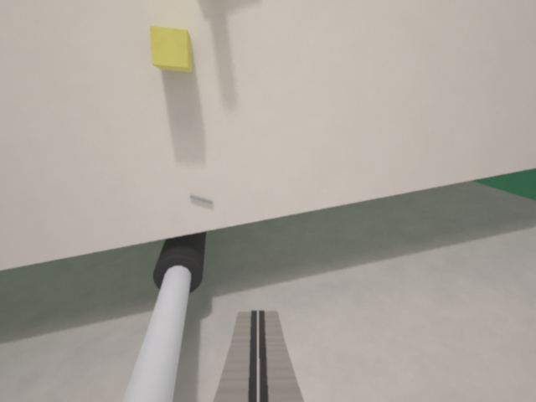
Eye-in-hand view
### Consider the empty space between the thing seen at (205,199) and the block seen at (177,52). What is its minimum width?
196 mm

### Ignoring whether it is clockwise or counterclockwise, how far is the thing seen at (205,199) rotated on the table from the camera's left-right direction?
21°

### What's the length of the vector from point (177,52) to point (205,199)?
232 mm

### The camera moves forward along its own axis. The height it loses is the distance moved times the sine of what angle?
68°

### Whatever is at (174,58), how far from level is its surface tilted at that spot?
0°

